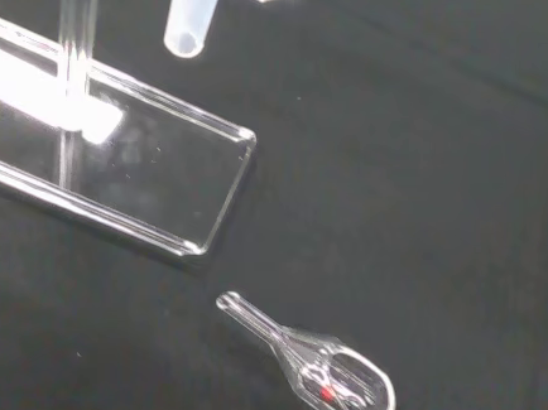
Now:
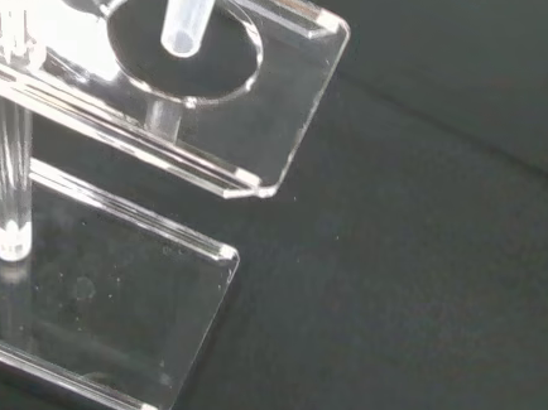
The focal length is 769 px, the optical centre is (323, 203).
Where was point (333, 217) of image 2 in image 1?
[332, 112]
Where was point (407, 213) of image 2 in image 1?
[393, 112]
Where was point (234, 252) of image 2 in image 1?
[251, 134]
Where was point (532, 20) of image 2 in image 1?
out of view
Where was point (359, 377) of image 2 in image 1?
[358, 231]
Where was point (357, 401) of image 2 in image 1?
[358, 249]
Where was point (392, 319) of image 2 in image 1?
[384, 190]
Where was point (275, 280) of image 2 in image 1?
[286, 157]
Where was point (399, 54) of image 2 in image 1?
out of view
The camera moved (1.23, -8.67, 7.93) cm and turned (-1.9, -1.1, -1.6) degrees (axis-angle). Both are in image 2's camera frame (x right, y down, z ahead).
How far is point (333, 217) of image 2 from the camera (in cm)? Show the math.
Same point in image 1: (332, 112)
Lens distortion: small
Corrected for the turn = (332, 112) rotated by (1.9, 1.1, 1.6) degrees = (350, 86)
Shift in y = 86 - 217 = -131 px
Pixels from centre = 86 - 203 = -117 px
Depth = (focal length * move down - pixels from centre * move ahead) / shift = (769 * (-8.67) - (-117) * 7.93) / (-131) = (-6667.23 - (-927.81)) / (-131) = -5739.42 / (-131) = 43.8 cm
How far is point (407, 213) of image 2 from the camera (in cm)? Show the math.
Same point in image 1: (393, 112)
Lens distortion: small
Corrected for the turn = (393, 112) rotated by (1.9, 1.1, 1.6) degrees = (411, 88)
Shift in y = 88 - 213 = -125 px
Pixels from centre = 88 - 203 = -115 px
Depth = (focal length * move down - pixels from centre * move ahead) / shift = (769 * (-8.67) - (-115) * 7.93) / (-125) = (-6667.23 - (-911.95)) / (-125) = -5755.28 / (-125) = 46.0 cm
